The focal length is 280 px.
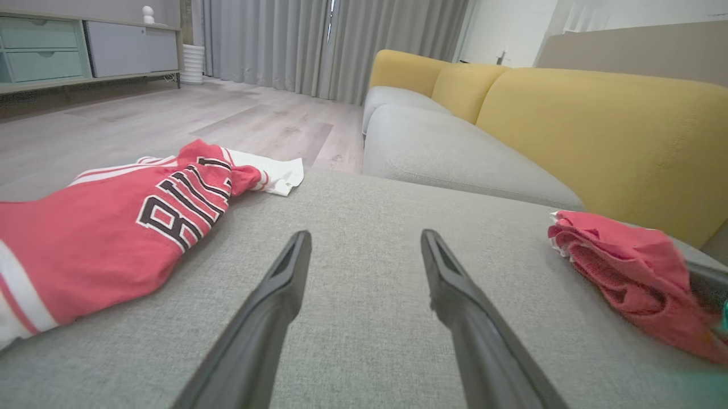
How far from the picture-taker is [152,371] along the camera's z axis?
0.505 feet

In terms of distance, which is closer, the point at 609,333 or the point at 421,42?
the point at 609,333

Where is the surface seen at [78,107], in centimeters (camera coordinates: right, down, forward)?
(-173.2, -66.7, 159.5)

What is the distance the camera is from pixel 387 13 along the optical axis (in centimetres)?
310.7

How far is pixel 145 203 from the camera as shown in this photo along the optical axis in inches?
8.12

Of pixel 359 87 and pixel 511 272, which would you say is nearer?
pixel 511 272

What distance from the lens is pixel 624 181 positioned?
0.67 metres

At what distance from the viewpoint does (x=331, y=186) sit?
1.281 feet

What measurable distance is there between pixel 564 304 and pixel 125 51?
2659 mm

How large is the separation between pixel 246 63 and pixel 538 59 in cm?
313.9

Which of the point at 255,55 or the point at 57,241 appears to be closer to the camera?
the point at 57,241

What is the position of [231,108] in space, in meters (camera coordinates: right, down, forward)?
(-1.061, -0.869, 2.200)

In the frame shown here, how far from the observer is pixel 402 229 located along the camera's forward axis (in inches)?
12.42

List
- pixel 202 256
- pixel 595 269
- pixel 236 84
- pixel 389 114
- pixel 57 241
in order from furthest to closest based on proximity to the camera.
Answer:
pixel 236 84 > pixel 389 114 > pixel 595 269 > pixel 202 256 > pixel 57 241

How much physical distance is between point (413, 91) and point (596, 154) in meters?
2.17

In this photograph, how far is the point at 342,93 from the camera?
350.4cm

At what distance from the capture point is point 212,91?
8.658 feet

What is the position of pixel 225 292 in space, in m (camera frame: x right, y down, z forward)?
(-0.103, 0.056, 0.204)

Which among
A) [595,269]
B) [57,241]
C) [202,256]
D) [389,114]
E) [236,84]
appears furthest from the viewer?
[236,84]

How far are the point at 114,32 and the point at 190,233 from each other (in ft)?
7.82

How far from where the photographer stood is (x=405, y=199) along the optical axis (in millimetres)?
393

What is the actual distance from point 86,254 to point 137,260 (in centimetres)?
2.9

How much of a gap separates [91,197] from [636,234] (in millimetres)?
500
